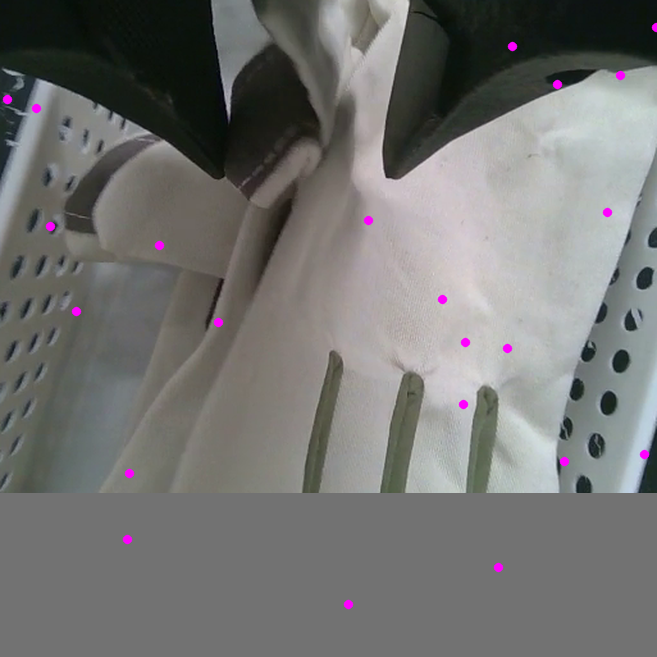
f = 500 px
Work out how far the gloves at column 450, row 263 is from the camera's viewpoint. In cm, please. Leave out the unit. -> 17.1
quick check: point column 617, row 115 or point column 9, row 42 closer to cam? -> point column 9, row 42
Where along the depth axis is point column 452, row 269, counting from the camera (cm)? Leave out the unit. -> 17.1
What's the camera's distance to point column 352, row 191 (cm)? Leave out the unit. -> 16.1
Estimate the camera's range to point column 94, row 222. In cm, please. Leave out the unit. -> 14.9
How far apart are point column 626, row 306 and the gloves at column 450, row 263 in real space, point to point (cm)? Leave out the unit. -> 6.3
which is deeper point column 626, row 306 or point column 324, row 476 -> point column 626, row 306
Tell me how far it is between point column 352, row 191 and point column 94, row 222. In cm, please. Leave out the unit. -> 8.1
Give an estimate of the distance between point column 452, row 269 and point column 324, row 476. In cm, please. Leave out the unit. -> 7.7
